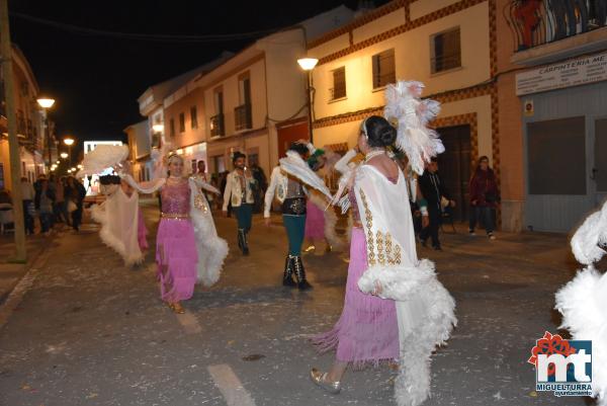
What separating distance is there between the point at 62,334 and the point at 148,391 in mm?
2251

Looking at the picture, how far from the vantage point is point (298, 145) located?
23.3ft

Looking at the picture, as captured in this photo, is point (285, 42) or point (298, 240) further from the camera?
point (285, 42)

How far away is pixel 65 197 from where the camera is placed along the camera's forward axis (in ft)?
61.3

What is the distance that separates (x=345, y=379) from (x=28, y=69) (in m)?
34.8

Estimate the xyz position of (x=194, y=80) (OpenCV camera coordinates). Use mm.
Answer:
(-6239, -7023, 33844)

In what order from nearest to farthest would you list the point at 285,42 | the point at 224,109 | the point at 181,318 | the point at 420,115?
the point at 420,115
the point at 181,318
the point at 285,42
the point at 224,109

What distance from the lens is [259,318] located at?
6.27 meters

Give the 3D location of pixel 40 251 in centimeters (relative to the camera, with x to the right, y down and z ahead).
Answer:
(-599, 111, 1346)

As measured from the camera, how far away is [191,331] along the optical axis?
5887 mm

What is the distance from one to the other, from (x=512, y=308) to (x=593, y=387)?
144 inches

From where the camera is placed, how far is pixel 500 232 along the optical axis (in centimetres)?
1324

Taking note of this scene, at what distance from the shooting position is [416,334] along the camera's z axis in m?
3.79

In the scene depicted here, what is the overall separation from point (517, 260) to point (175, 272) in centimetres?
566

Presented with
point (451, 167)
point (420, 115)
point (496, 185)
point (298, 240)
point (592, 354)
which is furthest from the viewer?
point (451, 167)

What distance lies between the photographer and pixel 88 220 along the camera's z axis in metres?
24.2

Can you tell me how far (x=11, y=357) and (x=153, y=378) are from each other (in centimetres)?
170

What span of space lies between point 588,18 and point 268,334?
9788 millimetres

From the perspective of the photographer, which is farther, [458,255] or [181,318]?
[458,255]

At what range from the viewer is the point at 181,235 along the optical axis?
687 cm

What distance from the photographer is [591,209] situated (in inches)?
476

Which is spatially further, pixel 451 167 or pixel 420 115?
pixel 451 167

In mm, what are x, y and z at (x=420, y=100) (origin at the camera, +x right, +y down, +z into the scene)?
(805, -704, 4062)
